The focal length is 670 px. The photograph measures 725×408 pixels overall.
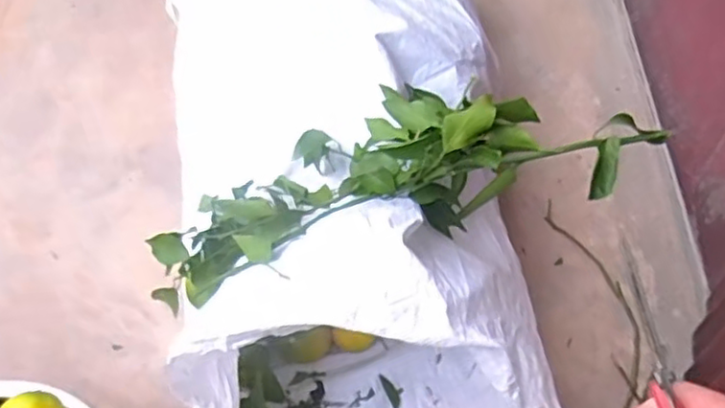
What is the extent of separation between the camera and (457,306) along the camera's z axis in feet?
1.78

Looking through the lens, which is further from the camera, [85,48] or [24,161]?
[85,48]

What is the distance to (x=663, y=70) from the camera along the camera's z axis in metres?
0.92

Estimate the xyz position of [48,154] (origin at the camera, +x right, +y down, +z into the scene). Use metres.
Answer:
(-0.489, -0.077, 1.049)

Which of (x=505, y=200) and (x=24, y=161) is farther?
(x=24, y=161)

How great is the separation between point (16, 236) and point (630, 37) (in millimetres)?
963

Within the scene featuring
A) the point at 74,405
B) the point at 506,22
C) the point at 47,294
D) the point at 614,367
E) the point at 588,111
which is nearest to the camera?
the point at 74,405

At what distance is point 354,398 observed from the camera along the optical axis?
75.9 cm

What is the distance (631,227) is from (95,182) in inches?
29.93

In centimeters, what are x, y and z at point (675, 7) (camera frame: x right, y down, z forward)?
(40.4, -25.4, 86.9)

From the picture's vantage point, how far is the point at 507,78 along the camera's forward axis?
106.1 cm

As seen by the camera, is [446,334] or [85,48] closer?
[446,334]

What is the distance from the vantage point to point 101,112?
108.0 centimetres

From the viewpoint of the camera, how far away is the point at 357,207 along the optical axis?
0.60 m

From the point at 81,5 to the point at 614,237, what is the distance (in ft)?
3.34

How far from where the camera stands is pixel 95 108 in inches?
42.87

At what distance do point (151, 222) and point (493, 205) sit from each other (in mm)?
485

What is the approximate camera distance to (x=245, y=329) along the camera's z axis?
0.51m

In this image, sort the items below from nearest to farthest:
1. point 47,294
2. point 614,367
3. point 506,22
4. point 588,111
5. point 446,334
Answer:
point 446,334 < point 614,367 < point 47,294 < point 588,111 < point 506,22

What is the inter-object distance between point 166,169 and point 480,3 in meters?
0.62

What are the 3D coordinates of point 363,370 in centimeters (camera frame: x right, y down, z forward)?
(0.2, 19.3, 78.3)

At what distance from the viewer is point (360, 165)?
60.7cm

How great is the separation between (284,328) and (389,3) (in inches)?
15.75
